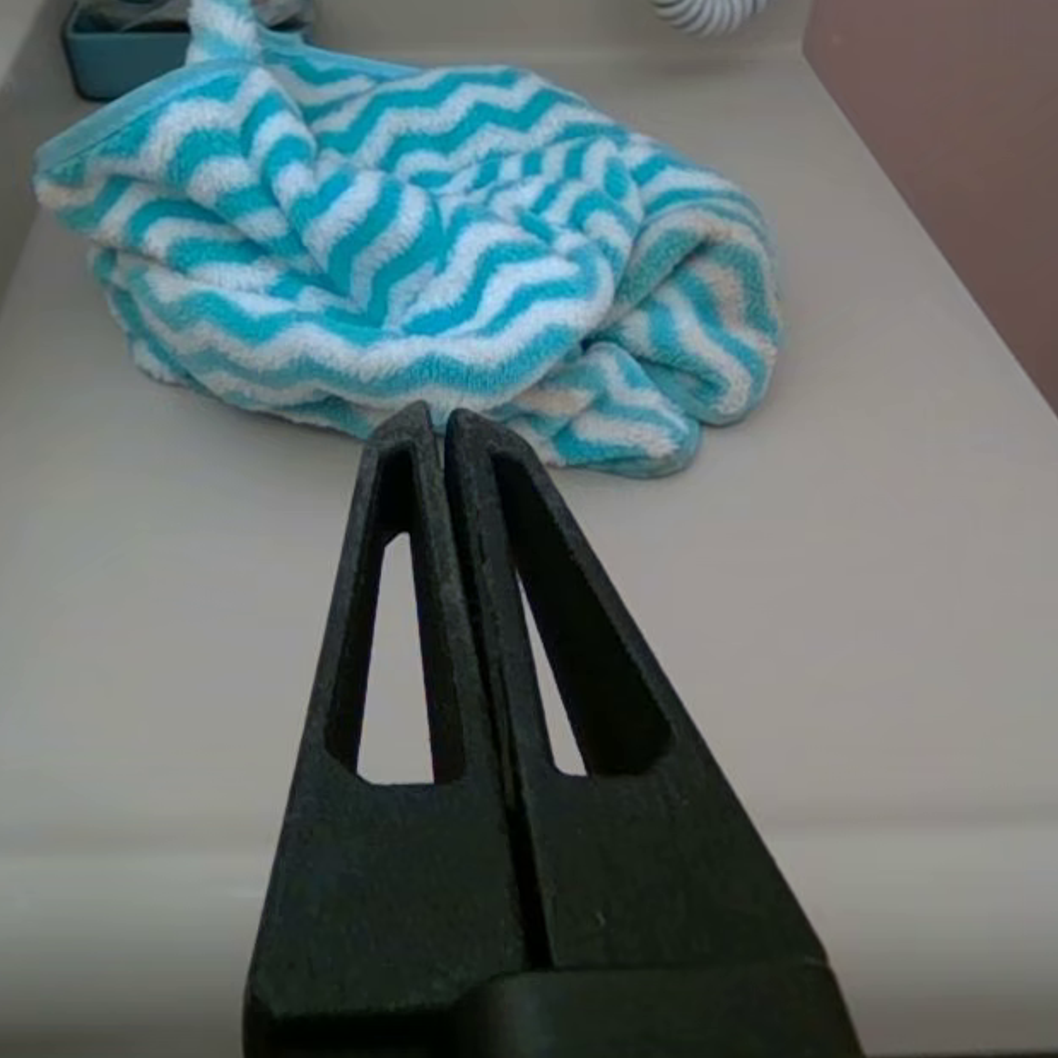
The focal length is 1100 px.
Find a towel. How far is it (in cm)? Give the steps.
Position in the image: (411, 265)
Edges: (106, 104), (731, 424)
Span in the image = sqrt((731 - 106)**2 + (424 - 104)**2) = 702 px
True span ~ 21.7 cm
Depth = focal length * true span / span in the image = 1100 * 21.7 / 702 = 34.0 cm
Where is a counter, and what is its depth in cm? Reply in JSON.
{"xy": [812, 617], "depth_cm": 31.2}
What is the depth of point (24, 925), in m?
0.26
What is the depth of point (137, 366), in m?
0.40
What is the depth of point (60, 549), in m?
0.34
